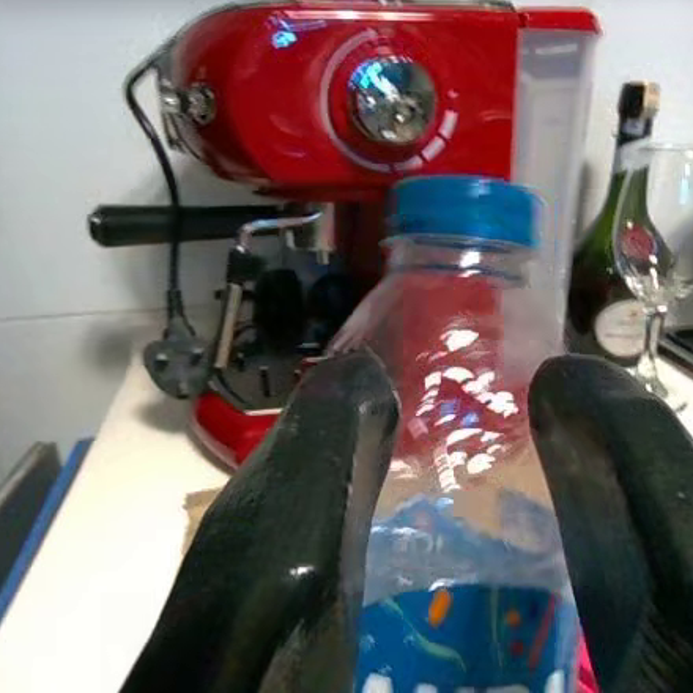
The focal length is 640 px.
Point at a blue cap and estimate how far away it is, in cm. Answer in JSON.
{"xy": [443, 205], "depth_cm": 13.2}
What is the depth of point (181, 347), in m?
0.406
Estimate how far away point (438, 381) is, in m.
0.119
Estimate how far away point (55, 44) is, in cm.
48.4
